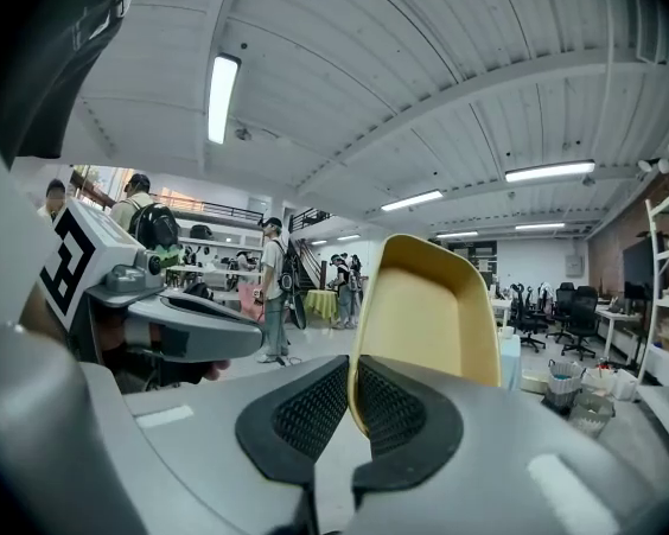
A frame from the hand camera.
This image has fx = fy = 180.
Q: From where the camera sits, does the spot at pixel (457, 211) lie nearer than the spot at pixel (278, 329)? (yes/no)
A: no
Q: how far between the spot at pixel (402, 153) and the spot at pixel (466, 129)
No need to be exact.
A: 1.0 m
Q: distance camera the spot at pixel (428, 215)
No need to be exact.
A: 4.4 m
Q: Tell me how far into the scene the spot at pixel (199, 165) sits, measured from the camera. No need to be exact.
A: 2.5 m
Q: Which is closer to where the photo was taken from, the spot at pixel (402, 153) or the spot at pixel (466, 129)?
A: the spot at pixel (466, 129)
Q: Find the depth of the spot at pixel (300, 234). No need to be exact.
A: 5.9 m
